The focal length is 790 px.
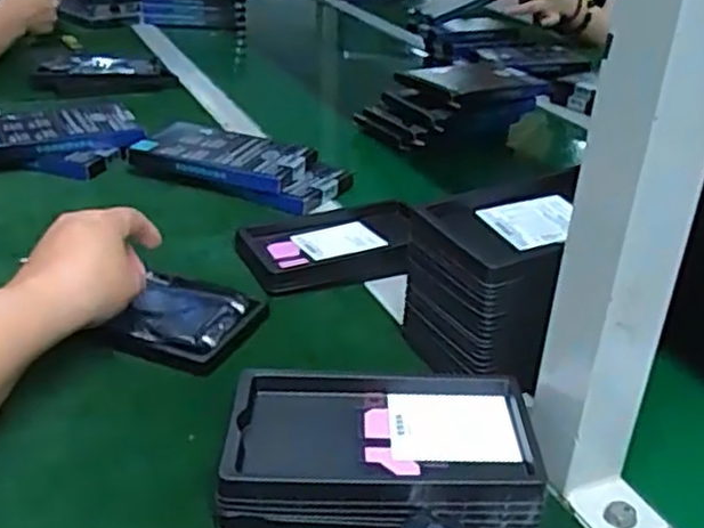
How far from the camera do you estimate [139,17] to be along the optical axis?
1480mm

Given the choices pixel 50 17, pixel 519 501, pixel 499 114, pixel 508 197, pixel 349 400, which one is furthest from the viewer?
pixel 50 17

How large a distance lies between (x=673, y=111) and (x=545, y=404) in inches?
7.39

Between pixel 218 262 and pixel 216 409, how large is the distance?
22.8 centimetres

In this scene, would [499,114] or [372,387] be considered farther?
[499,114]

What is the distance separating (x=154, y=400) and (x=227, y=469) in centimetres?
13.0

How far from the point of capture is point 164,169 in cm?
78.7

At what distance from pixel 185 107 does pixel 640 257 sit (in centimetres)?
83.3

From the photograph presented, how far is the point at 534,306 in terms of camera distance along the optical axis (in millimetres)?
463

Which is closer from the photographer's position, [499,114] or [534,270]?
[534,270]

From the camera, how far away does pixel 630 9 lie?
340 mm

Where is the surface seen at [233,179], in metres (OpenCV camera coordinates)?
(-0.114, -0.081, 0.763)

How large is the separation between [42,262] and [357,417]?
0.203 m

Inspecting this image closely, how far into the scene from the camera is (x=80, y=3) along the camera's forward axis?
1.459 meters

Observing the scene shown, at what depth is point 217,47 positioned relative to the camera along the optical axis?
154.8cm

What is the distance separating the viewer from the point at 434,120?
89.3 centimetres

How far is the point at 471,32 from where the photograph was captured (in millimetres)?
1340

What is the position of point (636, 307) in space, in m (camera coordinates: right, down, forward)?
(0.137, 0.021, 0.378)

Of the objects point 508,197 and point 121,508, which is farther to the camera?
point 508,197

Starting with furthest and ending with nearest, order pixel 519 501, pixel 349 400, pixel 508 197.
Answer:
1. pixel 508 197
2. pixel 349 400
3. pixel 519 501

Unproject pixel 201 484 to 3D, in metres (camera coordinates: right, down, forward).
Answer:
(-0.082, 0.120, 0.426)

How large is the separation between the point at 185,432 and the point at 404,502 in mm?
149

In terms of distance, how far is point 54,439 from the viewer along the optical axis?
1.486ft
